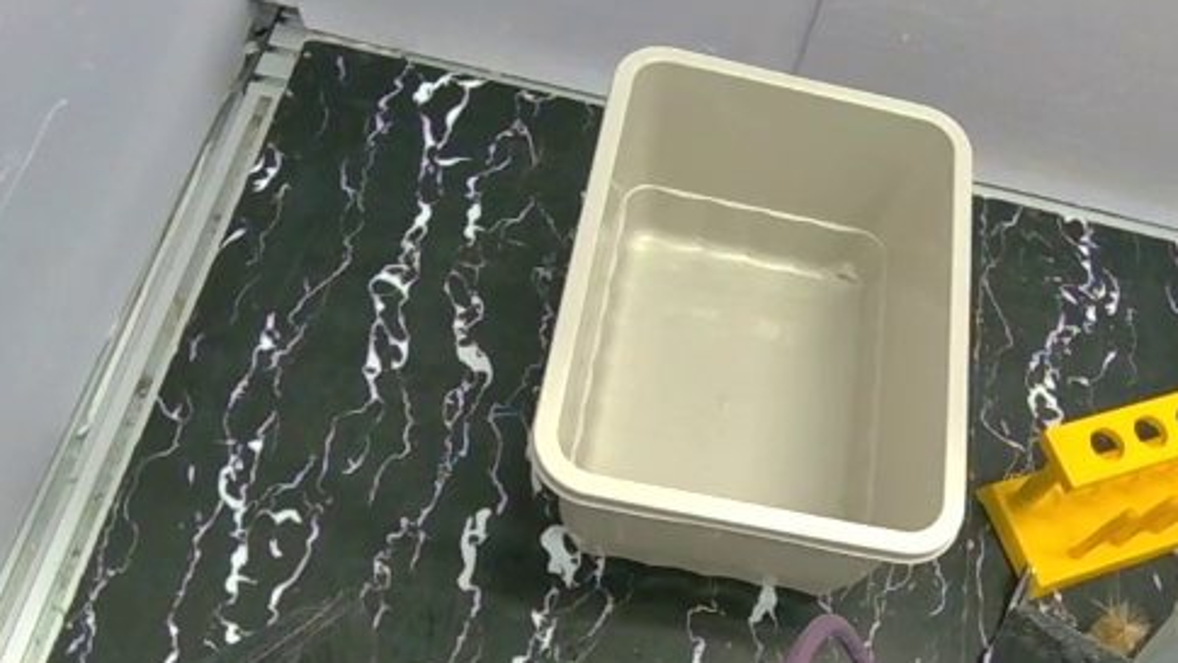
the yellow tube rack observed depth: 64.0 cm.
width (the beige bin): 21.4 cm.
est. distance the beige bin at pixel [754, 535] to the yellow tube rack at pixel [1174, 465]: 30.1 cm.
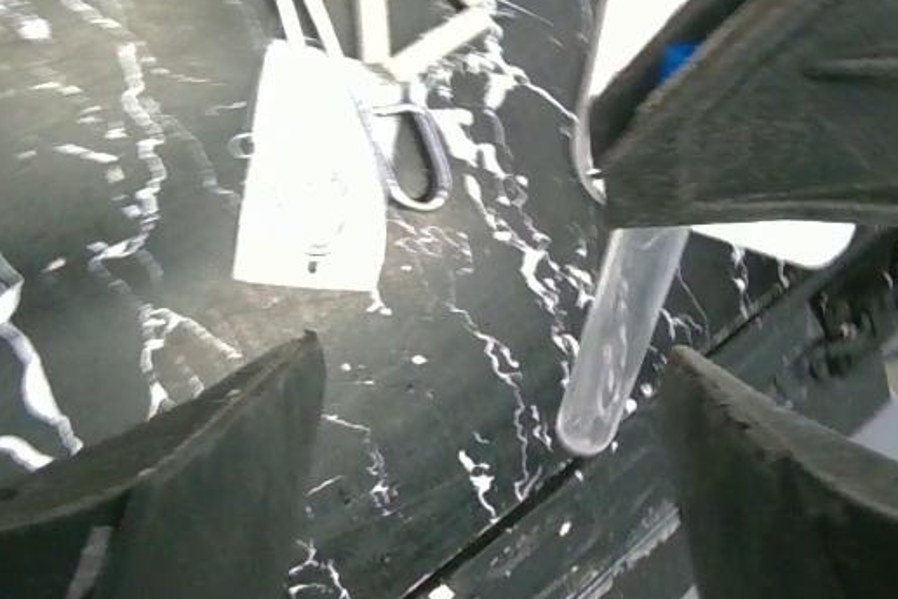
the white card observed depth: 31.0 cm.
width (the white card): 5.4 cm.
